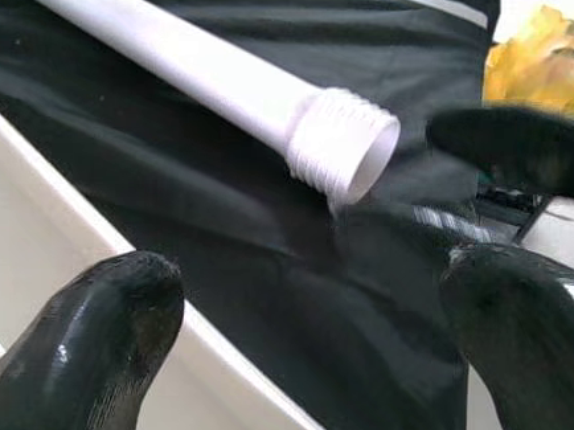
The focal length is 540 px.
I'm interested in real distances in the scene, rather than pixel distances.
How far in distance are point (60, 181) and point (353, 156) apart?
134 mm

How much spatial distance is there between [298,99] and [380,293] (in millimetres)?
105

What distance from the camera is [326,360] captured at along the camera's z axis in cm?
22.7

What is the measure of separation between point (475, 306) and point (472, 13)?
46.4cm

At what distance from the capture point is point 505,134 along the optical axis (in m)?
0.193

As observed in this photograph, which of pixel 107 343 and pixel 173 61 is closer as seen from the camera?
pixel 107 343

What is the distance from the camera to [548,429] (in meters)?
0.071

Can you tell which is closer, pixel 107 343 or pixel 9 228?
pixel 107 343

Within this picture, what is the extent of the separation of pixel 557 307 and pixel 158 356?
62mm

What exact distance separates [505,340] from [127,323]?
0.055 m

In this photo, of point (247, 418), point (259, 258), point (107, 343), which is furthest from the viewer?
point (259, 258)

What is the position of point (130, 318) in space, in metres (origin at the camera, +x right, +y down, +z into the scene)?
(-0.022, 0.015, 0.076)

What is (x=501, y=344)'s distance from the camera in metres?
0.080

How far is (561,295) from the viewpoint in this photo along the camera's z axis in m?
0.069

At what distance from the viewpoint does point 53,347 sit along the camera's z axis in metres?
0.062

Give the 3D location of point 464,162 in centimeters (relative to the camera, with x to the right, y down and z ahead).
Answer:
(6.6, -1.9, 20.5)

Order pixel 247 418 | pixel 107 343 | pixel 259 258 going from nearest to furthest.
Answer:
pixel 107 343 → pixel 247 418 → pixel 259 258

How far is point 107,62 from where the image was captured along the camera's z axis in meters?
0.346

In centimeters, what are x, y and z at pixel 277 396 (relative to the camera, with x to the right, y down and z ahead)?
(-0.3, 6.1, 17.7)

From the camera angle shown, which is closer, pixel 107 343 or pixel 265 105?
pixel 107 343

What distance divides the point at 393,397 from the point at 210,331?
84mm

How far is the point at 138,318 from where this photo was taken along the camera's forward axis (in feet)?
0.258

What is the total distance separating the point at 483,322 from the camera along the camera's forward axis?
3.31 inches
